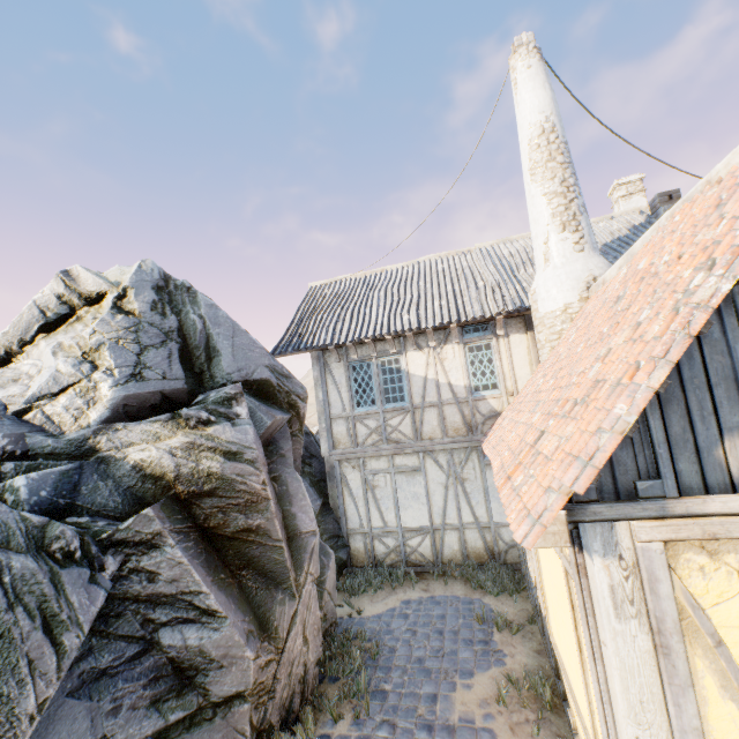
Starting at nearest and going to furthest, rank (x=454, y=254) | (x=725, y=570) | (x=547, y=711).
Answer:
(x=725, y=570)
(x=547, y=711)
(x=454, y=254)

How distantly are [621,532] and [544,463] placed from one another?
0.65 meters

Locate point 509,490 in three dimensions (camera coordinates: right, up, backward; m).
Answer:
(1.27, -1.10, -3.35)

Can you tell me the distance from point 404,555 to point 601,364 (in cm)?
741

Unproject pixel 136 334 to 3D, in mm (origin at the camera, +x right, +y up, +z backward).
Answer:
(-3574, 541, -5676)

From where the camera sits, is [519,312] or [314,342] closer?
[519,312]

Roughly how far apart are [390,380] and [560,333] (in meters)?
4.04

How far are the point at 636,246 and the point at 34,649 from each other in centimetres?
802

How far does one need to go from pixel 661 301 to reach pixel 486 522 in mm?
7128

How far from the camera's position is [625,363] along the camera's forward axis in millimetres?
2617

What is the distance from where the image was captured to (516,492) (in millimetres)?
3146

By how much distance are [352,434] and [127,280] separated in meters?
5.95

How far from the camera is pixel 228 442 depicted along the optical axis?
5117 millimetres

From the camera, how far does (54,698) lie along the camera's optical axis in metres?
3.48

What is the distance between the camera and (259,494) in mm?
5109

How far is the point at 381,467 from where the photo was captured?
941 cm

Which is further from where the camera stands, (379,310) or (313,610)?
(379,310)

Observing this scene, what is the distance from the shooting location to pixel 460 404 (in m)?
9.05

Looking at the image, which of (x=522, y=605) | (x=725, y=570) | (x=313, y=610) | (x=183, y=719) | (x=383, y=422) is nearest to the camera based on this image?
(x=725, y=570)

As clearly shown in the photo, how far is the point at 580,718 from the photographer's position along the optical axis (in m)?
3.65

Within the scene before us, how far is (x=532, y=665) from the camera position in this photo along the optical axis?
17.8ft

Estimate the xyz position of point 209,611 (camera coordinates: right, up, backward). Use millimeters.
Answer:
(-1838, -2780, -4246)
